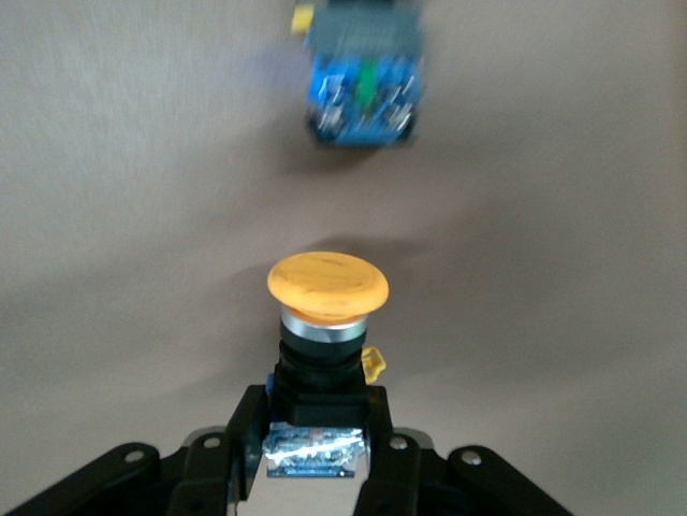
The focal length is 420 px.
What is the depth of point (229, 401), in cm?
19.2
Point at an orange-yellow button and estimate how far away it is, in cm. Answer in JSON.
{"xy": [333, 287], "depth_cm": 13.3}
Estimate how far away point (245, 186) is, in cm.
16.1
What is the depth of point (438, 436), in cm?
21.0
